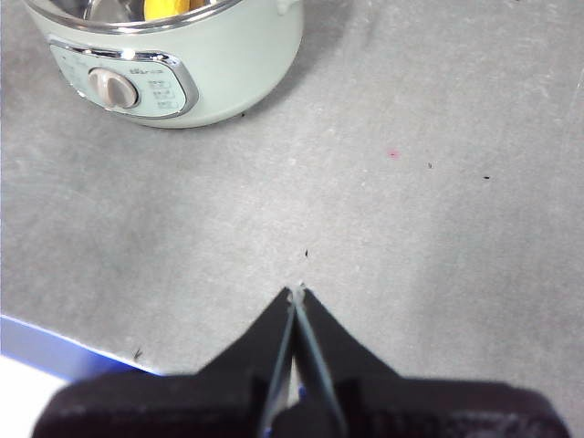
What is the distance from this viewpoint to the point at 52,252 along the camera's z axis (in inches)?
14.86

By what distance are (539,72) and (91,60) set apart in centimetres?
43.2

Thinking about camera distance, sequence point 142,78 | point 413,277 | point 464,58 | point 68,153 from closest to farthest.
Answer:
1. point 142,78
2. point 413,277
3. point 68,153
4. point 464,58

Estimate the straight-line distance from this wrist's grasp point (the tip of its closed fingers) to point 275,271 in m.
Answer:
0.232

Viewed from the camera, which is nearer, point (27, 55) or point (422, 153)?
point (422, 153)

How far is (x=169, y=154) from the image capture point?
1.360 ft

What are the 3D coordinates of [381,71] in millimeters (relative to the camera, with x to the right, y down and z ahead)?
(89, -157, 444)

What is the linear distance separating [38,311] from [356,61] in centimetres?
39.4

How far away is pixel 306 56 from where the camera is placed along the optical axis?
0.457 metres

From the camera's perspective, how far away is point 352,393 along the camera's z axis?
2.46 inches

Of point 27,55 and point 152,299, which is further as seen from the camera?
point 27,55

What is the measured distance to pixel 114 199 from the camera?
0.397 metres

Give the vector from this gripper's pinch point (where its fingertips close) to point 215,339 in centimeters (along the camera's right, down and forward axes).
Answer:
(-6.9, 7.6, 20.9)

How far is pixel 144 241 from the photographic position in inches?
14.92

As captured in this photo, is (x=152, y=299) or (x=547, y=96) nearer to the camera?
(x=152, y=299)

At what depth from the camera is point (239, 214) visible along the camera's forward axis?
1.267ft

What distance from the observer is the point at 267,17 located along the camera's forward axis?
0.342 metres

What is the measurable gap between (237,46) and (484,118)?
0.252m

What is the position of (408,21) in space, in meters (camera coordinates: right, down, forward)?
(0.124, -0.224, 0.471)

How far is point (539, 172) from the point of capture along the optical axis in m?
0.391

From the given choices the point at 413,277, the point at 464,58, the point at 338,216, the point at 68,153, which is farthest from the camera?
the point at 464,58

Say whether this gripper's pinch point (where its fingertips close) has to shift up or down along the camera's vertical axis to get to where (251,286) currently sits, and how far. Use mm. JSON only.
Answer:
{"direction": "down", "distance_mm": 35}

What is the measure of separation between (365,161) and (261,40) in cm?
14.6

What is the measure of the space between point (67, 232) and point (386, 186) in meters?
0.302

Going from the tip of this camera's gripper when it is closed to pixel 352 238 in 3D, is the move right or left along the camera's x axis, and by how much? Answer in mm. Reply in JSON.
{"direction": "right", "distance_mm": 49}

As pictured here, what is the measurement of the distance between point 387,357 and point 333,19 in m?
0.371

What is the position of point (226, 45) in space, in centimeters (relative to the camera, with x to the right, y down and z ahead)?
(-5.8, -13.9, 33.1)
